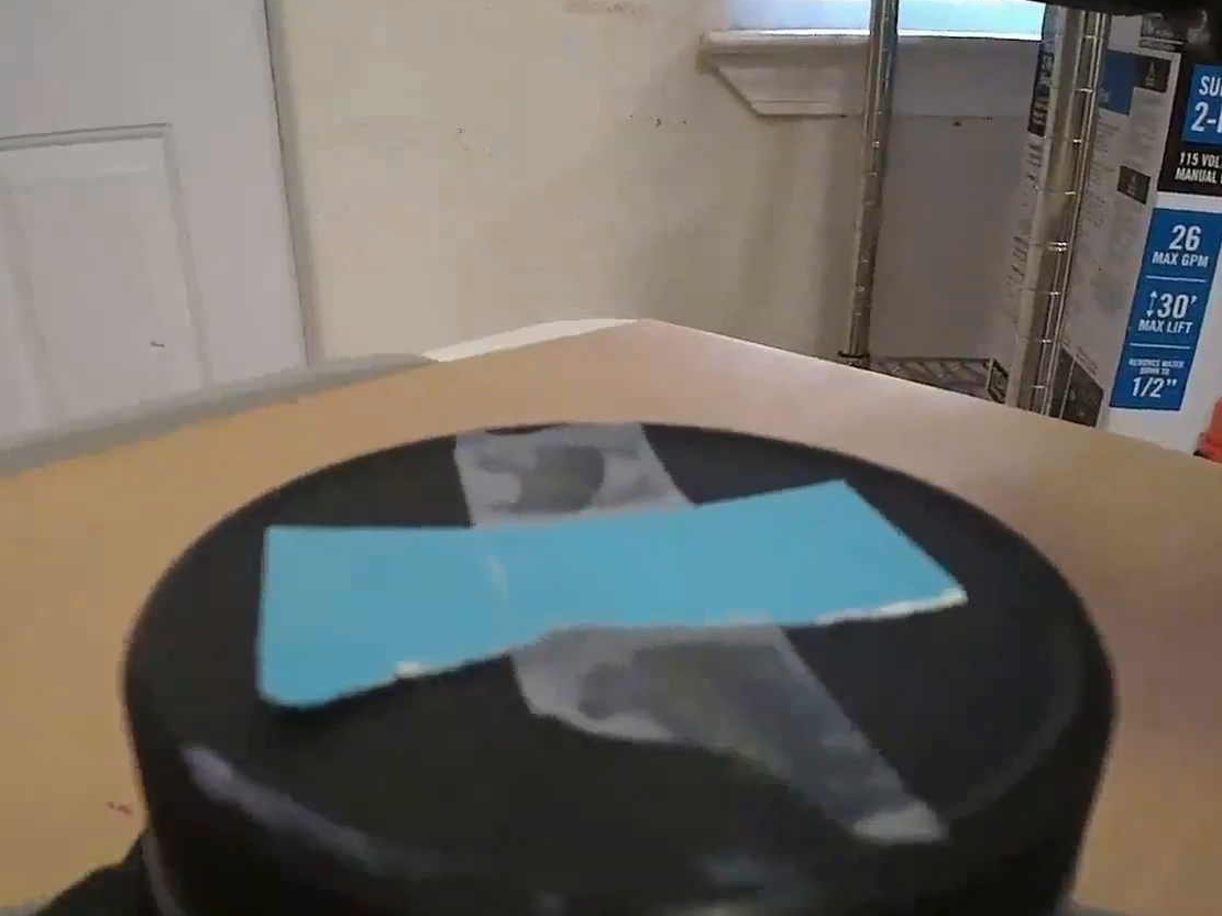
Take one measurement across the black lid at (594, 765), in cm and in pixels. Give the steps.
Physical span: about 5.6 cm
Opposite edges: (145, 793), (1106, 735)
Apparent span = sqrt((1106 - 145)^2 + (793 - 735)^2) = 963 px
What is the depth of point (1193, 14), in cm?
15.5
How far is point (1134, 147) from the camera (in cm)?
57.2
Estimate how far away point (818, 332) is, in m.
1.046
